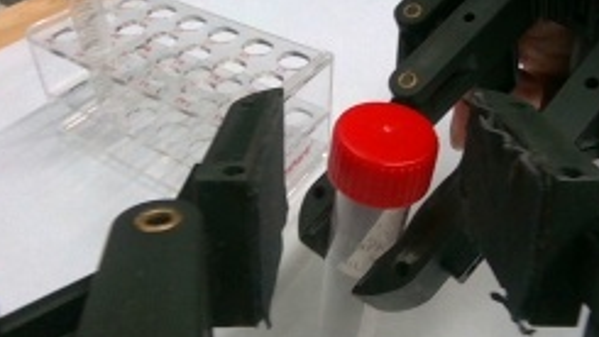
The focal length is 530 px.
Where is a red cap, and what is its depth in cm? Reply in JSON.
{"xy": [382, 140], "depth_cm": 10.2}
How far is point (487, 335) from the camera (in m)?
0.24
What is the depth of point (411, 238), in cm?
11.6
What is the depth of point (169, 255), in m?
0.06
